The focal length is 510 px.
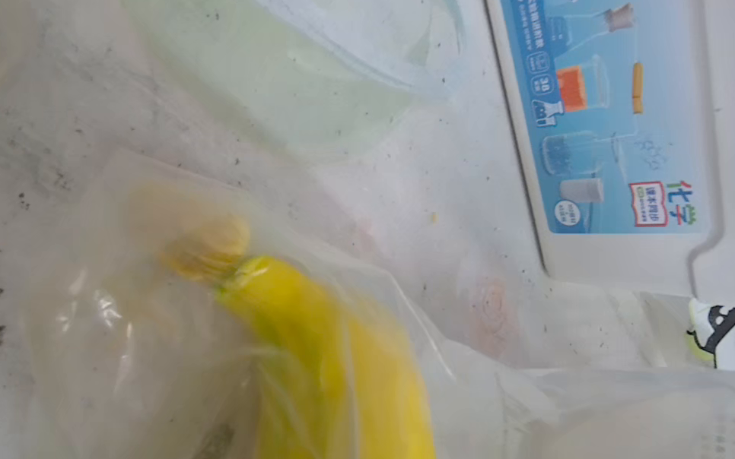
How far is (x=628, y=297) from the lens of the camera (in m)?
0.57

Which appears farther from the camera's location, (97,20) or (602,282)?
(602,282)

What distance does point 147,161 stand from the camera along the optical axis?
175mm

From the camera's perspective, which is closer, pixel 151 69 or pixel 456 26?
pixel 151 69

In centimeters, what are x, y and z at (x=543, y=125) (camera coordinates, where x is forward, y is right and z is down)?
(35.3, 11.9, -6.6)

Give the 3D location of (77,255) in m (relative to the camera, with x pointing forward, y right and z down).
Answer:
(0.157, -0.090, 0.008)

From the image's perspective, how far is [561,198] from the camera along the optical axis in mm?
365

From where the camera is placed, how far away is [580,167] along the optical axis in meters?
0.35

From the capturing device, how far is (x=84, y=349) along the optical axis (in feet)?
0.51

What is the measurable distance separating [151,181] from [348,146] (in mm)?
101

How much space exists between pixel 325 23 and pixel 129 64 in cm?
9.9

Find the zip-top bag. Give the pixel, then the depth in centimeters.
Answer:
(86, 430), 15.6 centimeters

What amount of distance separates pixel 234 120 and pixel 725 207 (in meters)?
0.28

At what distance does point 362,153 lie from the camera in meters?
0.26

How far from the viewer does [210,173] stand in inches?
7.60

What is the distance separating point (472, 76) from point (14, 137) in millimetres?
263

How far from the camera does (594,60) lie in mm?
314

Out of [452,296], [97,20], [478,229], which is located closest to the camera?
[97,20]
